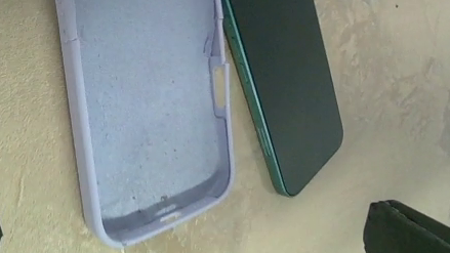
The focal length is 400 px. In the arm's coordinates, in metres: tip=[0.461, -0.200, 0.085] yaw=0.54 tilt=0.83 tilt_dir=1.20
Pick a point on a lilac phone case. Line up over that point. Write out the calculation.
Lilac phone case: pixel (144, 61)
Spot straight below the gripper: (59, 178)
Offset right in the picture ≈ 0.035 m
Offset up in the picture ≈ 0.045 m
Picture right, in the arm's axes = (cos(yaw), sin(yaw)) = (cos(0.54), sin(0.54)) = (0.858, 0.514)
Picture up, in the arm's axes = (-sin(yaw), cos(yaw)) = (-0.514, 0.858)
Move = offset right × picture right + offset up × picture up = 0.035 × (0.858, 0.514) + 0.045 × (-0.514, 0.858) = (0.007, 0.057) m
Goal = tip + move = (0.461, -0.200) + (0.007, 0.057) = (0.468, -0.143) m
Distance to move = √(0.007² + 0.057²) = 0.057 m
Lined up already (within 0.02 m)? 0.057 ≥ 0.02, so no
